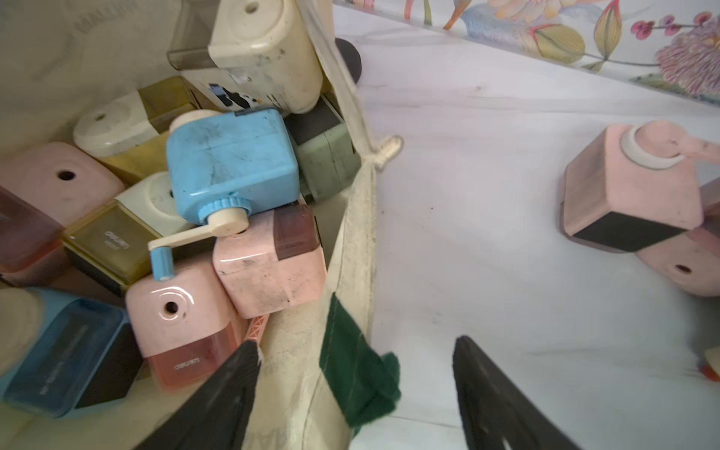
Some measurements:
i need the depth for the spot at (171,353) about 16.6 cm
Which of the spot at (248,359) and the spot at (316,130) is at the greater distance from the camera? the spot at (316,130)
Say how much deeper the spot at (601,86) sits than the spot at (644,413). about 11.5 cm
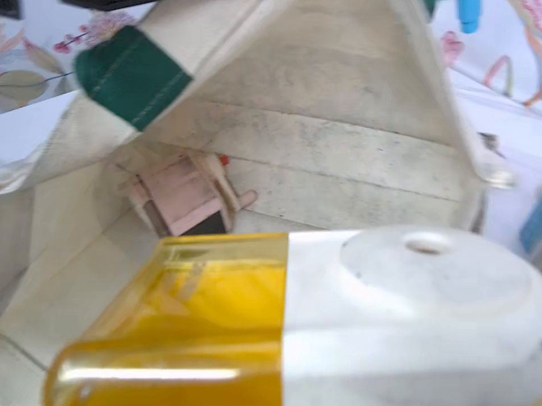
i need the depth for the bag at (318,152) about 32.6 cm
Which of the spot at (155,69) and the spot at (45,90) is at the greater distance from the camera? the spot at (45,90)
Say how much deeper the spot at (255,195) sits than the spot at (208,6). about 19.8 cm
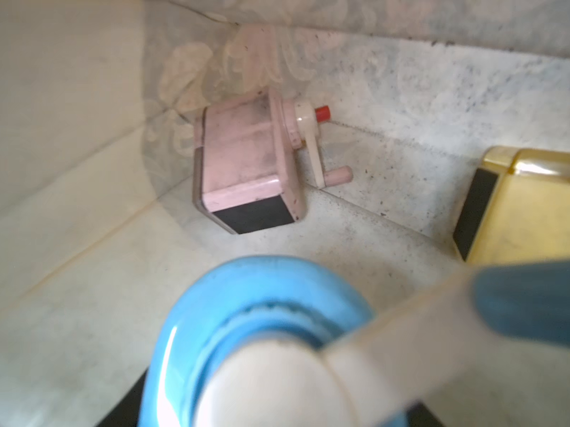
i need the depth for the yellow sharpener at (539,207) about 11.3 cm
Which of the spot at (208,345) and the spot at (526,198) is at the greater distance from the camera? the spot at (526,198)
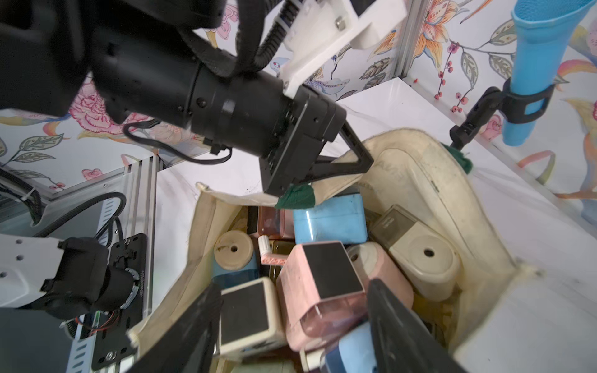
i need the depth for the spot at (324,319) about 14.9 cm
Which of the pink sharpener at (332,271) and the pencil sharpeners at (329,223) is at the greater distance from the camera? the pencil sharpeners
